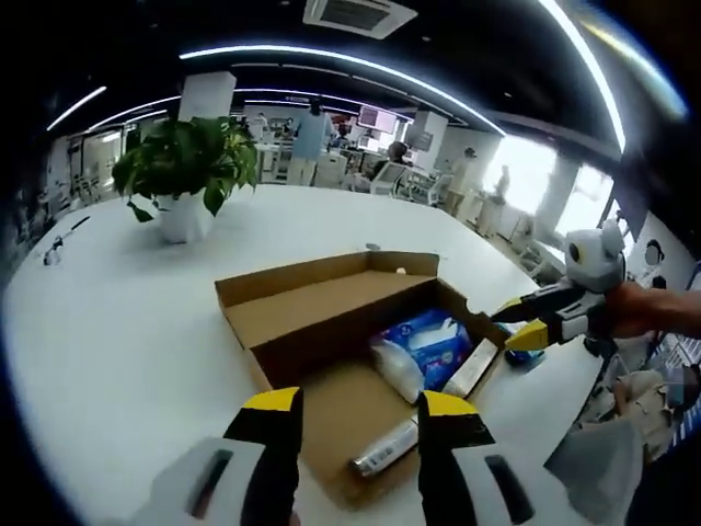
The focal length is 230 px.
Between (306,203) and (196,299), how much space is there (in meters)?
0.56

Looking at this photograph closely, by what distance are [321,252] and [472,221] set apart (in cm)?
435.8

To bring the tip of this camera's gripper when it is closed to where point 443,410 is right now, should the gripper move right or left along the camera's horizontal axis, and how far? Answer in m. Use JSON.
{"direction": "right", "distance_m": 0.041}

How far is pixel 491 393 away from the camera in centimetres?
28.6

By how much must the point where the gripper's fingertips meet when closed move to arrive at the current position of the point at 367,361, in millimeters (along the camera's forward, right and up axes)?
(171, 12, -52)

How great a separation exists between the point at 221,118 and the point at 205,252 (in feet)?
0.92

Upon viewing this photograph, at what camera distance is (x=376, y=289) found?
1.014 ft

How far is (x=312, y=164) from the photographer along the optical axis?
2.36 metres

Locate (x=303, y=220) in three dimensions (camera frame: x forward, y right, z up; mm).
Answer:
(636, -162, 182)

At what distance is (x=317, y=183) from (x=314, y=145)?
22.83 inches

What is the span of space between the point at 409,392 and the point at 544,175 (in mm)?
4919

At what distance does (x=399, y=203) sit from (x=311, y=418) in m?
1.04

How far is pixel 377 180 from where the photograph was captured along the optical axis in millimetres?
2377

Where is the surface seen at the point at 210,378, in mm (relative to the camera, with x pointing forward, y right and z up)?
(216, -177, -112)

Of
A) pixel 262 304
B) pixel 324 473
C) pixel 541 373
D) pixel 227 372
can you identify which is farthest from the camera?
pixel 541 373

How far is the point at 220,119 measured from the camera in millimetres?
293

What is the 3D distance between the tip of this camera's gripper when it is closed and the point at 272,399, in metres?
0.05

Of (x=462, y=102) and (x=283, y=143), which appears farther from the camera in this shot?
(x=462, y=102)

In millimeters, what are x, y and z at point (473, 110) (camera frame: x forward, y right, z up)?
(3037, 2142, 3278)

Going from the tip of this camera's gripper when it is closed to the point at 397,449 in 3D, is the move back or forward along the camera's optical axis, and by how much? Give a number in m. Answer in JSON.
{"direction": "forward", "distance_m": 0.054}

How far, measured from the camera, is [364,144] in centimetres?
279.8

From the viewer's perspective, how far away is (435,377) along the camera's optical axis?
251 mm

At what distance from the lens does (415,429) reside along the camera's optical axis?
0.20 m

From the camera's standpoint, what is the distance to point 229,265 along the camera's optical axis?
392 mm

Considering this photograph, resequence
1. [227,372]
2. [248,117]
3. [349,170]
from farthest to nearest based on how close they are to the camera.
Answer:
[248,117] > [349,170] > [227,372]

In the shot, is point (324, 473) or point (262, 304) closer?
point (324, 473)

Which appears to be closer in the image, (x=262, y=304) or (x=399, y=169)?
(x=262, y=304)
